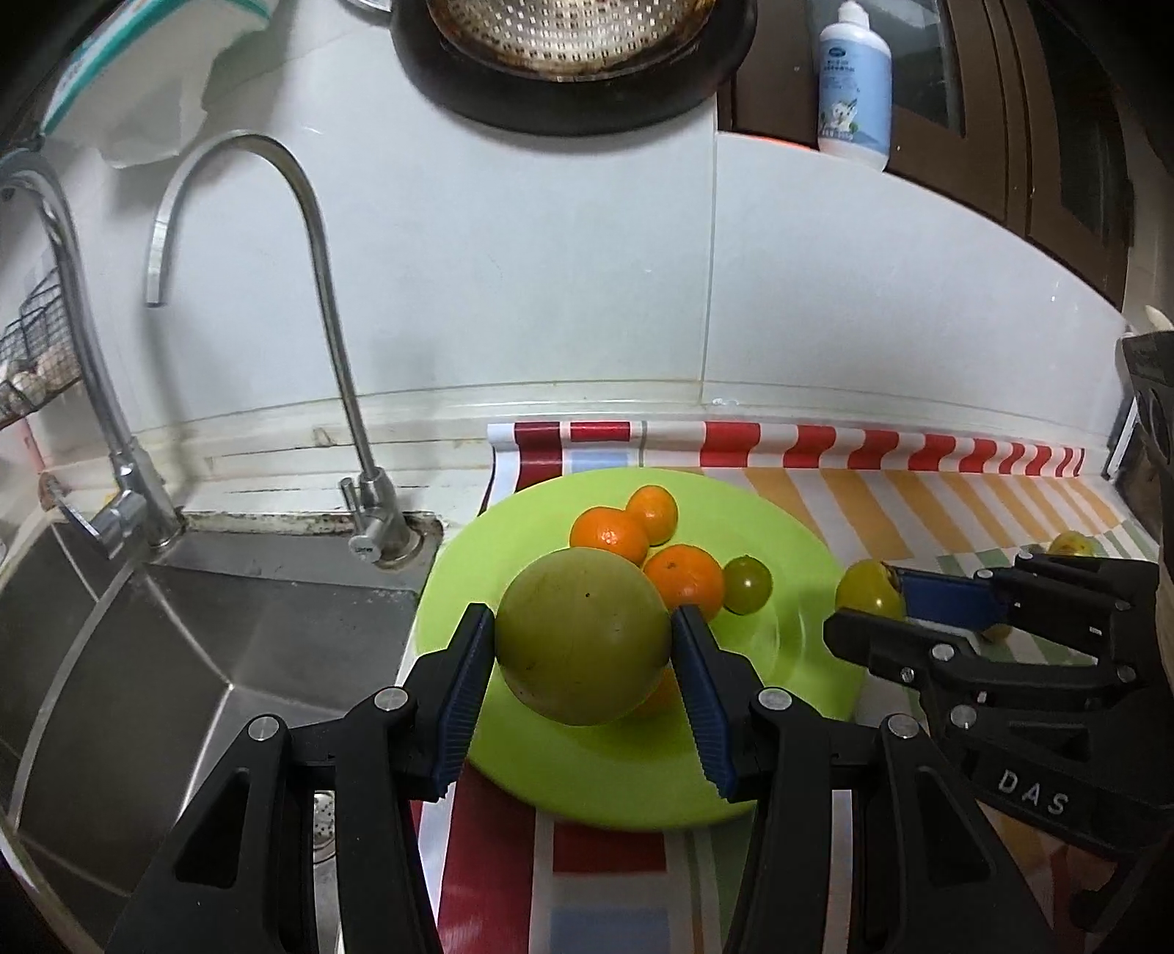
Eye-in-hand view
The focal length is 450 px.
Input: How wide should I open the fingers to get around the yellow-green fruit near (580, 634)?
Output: About 4.4 cm
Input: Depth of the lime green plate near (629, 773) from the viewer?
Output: About 14.6 cm
